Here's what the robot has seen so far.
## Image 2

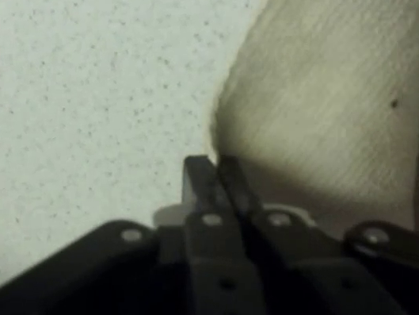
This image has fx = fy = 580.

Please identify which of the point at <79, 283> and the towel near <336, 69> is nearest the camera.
the point at <79, 283>
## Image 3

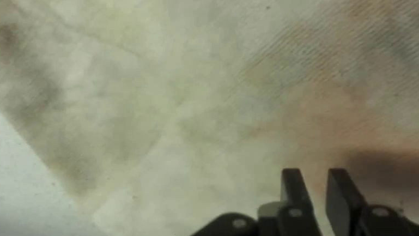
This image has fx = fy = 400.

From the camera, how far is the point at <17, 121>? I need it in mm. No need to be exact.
about 311 mm
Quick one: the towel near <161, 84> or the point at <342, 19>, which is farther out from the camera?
the towel near <161, 84>
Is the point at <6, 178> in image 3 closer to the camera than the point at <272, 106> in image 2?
no
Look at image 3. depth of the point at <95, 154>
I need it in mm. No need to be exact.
about 291 mm
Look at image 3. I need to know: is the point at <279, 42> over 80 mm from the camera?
yes
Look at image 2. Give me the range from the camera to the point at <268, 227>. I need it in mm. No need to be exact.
about 130 mm
